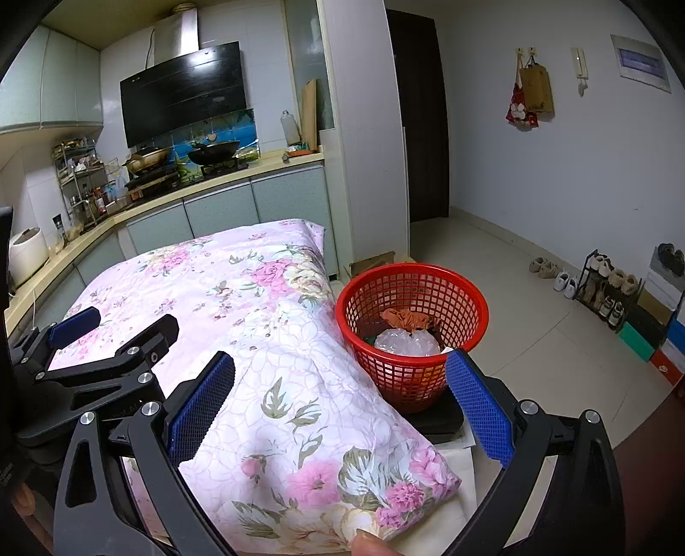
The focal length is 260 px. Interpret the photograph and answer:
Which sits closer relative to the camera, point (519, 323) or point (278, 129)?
point (519, 323)

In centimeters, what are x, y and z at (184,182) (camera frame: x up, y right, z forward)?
(56.2, -88.6, 123.8)

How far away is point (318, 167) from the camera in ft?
4.151

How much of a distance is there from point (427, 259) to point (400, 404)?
1519 mm

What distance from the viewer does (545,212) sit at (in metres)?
1.413

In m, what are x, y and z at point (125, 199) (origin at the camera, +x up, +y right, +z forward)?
(0.525, -1.373, 1.212)

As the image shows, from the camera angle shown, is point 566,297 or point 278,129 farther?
point 278,129

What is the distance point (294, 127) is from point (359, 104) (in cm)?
72.1

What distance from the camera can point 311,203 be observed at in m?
1.349

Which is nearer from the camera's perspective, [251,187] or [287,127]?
[251,187]

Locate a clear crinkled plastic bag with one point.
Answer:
(407,342)

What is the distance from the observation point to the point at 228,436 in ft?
0.617

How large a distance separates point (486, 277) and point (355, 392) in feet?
5.063

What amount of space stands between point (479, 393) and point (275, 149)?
187.2 cm

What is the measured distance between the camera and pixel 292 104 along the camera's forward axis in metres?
1.496

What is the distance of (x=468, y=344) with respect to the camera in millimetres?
268

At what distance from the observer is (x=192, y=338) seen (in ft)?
0.995

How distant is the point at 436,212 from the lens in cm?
238.1
